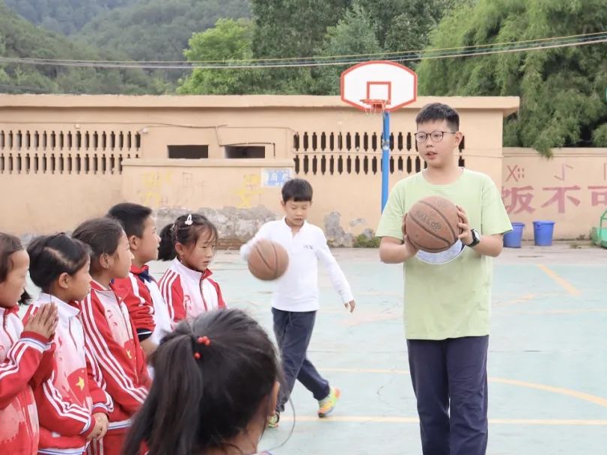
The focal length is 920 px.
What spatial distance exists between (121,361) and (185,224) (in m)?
1.16

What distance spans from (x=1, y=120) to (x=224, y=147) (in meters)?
5.14

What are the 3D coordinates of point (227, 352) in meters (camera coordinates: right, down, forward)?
(-0.17, 0.28, 2.10)

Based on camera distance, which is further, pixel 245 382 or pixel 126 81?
pixel 126 81

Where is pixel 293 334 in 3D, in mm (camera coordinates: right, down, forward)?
(-68, 700, 6014)

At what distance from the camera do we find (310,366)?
619cm

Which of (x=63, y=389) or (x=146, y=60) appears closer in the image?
(x=63, y=389)

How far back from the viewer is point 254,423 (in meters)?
2.09

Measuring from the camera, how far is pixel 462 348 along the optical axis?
446 cm

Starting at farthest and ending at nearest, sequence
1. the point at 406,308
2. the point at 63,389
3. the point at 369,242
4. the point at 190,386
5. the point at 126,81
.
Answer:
the point at 126,81 > the point at 369,242 > the point at 406,308 > the point at 63,389 > the point at 190,386

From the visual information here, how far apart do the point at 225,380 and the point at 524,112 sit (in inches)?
842

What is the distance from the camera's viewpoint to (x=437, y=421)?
452 cm

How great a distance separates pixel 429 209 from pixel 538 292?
8448 mm

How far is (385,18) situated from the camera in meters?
38.2

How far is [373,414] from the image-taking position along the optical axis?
246 inches

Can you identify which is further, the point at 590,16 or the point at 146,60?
the point at 146,60

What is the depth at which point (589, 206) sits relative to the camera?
21252mm

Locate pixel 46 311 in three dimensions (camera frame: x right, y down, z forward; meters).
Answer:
(-0.92, 0.30, 3.33)

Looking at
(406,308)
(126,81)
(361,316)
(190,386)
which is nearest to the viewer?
(190,386)

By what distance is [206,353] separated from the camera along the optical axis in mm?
2091

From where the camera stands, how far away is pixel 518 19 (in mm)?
23493

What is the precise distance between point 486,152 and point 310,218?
410cm

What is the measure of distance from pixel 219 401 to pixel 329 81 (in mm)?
34439
